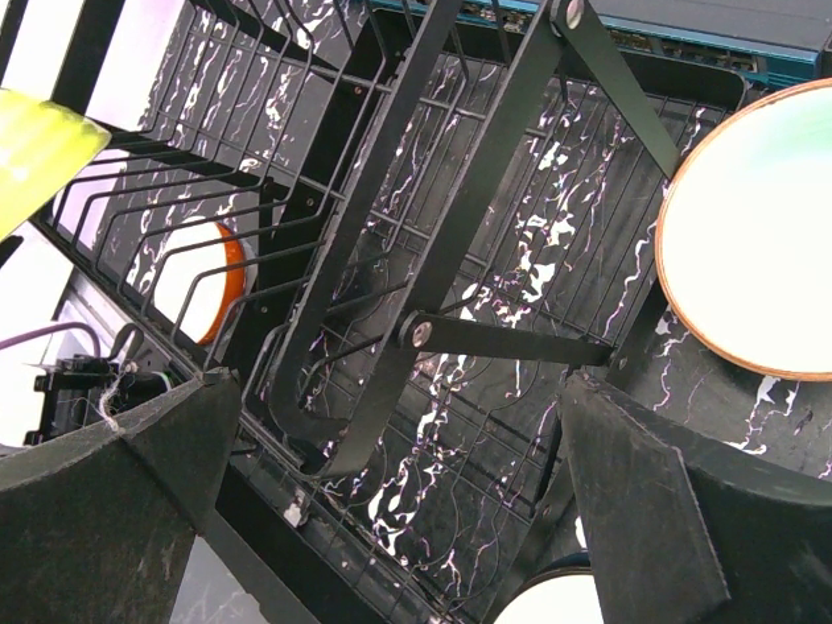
How far forward until the jaws are level with the bowl at (819, 231) in centimetres? Answer: That'd be 8.5 centimeters.
is the bowl at (819, 231) left of the jaws Answer: Nope
